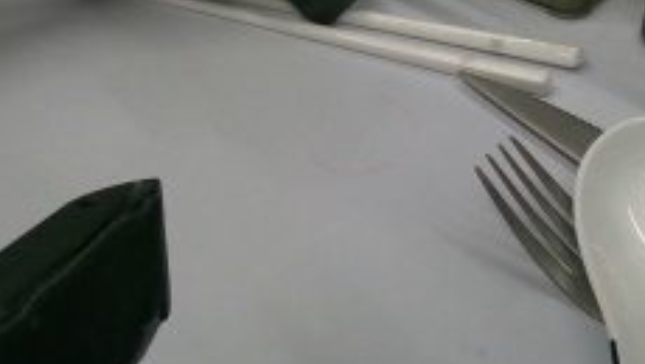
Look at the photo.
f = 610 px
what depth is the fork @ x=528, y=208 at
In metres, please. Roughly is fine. 0.18
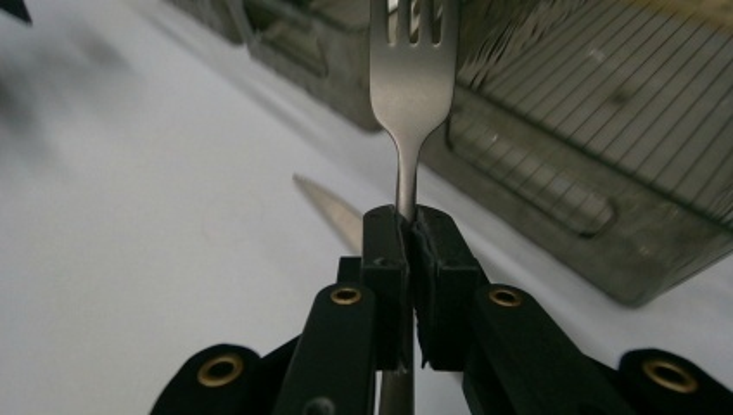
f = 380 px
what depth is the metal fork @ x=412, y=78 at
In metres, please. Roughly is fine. 0.10
